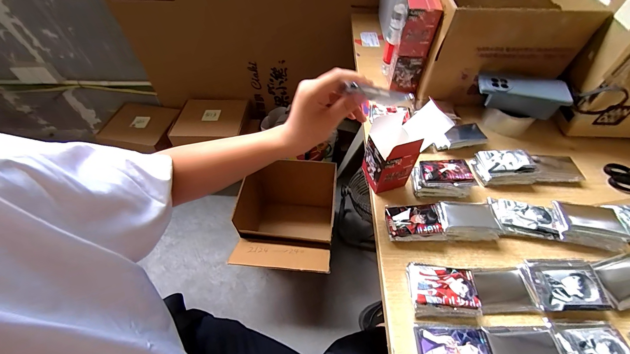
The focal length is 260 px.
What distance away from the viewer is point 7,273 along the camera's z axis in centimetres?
19.6

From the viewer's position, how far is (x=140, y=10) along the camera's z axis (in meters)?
0.861

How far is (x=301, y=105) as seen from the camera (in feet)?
1.166

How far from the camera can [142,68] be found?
108.6 centimetres

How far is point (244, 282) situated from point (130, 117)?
0.918m

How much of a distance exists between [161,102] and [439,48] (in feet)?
3.921

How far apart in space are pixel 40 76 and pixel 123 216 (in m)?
1.354

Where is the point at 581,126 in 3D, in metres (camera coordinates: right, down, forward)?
(0.557, -0.106, 0.554)

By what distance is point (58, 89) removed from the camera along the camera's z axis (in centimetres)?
118.2

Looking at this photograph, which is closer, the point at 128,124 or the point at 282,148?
the point at 282,148

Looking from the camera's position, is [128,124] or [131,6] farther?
[128,124]

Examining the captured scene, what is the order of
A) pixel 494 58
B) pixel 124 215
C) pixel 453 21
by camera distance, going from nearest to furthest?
pixel 124 215 → pixel 453 21 → pixel 494 58

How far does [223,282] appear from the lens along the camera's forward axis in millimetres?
1113

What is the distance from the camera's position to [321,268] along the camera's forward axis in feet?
2.778

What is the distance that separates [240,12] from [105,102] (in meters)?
0.967

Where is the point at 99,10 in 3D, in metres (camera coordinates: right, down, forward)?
(-0.722, -0.557, 0.889)

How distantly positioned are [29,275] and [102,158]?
0.157 metres

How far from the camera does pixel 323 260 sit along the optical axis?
872 millimetres

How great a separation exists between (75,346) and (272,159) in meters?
0.296

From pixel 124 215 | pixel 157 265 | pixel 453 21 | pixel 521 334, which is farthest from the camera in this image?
pixel 157 265

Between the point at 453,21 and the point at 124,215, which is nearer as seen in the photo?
the point at 124,215

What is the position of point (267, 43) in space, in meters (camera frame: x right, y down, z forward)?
(-0.183, -0.521, 1.029)

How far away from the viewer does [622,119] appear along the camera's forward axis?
0.528 meters
